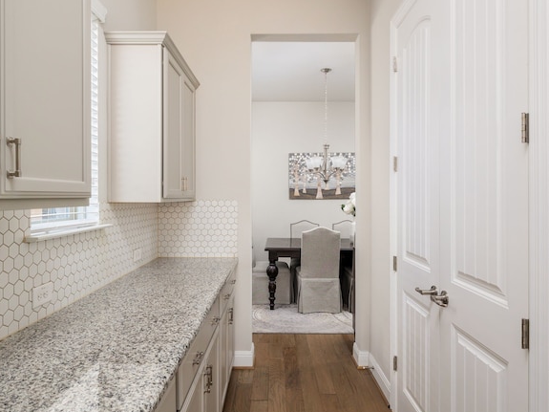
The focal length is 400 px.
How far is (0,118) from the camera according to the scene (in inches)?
34.0

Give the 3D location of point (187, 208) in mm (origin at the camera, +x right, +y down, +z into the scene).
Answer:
(-678, 23, 3132)

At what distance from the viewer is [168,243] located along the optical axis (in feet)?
10.3

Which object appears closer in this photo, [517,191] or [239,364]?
[517,191]

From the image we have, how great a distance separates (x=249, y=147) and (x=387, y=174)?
3.54 feet

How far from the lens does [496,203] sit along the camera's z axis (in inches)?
53.4

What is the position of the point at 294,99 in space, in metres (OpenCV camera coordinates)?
(0.31, -1.63, 6.26)

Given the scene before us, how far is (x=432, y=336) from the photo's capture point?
1.90 m

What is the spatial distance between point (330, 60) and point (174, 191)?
2953 millimetres

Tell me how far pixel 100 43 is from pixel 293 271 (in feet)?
12.2

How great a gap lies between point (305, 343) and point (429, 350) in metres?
1.93

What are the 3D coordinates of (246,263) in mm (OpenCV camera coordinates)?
(-217, 449, 3149)

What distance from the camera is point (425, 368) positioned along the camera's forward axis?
2.01m

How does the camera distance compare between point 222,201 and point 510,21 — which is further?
point 222,201

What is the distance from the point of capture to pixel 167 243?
124 inches

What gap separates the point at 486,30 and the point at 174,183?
1755 mm

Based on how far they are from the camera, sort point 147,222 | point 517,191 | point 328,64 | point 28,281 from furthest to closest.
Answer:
point 328,64
point 147,222
point 28,281
point 517,191

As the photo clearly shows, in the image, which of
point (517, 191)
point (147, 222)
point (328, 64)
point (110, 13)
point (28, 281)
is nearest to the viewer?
point (517, 191)

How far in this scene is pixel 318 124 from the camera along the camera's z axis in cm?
639

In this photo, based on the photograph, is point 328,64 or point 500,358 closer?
point 500,358

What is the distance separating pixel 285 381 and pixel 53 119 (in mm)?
2489

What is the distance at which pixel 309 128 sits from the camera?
639 cm

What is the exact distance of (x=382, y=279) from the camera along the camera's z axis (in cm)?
279
